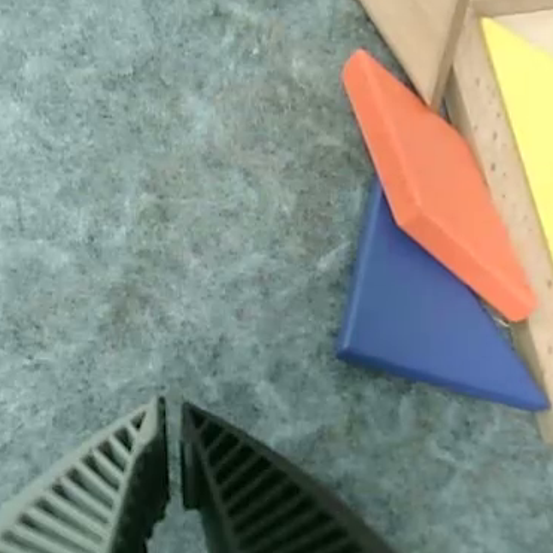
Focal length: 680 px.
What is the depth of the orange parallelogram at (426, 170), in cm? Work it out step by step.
True size ≈ 5.9 cm
Edges: (378, 62), (483, 299)
Apparent size = √((483 - 378)² + (299 - 62)²) = 259 px
Depth = focal length · true size / apparent size = 680 · 5.9 / 259 = 15.5 cm
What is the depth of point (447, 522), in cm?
14.2
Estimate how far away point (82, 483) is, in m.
0.11
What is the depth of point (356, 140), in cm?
15.4
